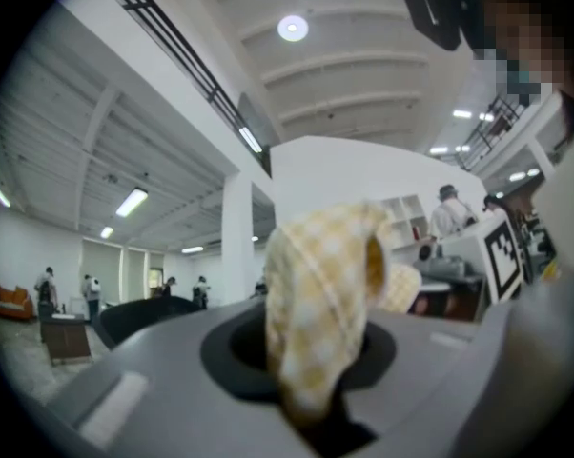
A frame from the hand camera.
> camera to the surface at (x=357, y=142) distance pls
In m, please. Leave out the unit.
2.25
> What distance is the surface at (x=290, y=92) from the camera at? In m, please. Leave out the unit.
3.53
> Depth to the surface at (x=300, y=153), please. In m, please. Leave out the unit.
2.53
> With the surface at (x=402, y=252) as zero, what's the depth of the surface at (x=324, y=179)? In m, please. Leave out the unit.
0.73
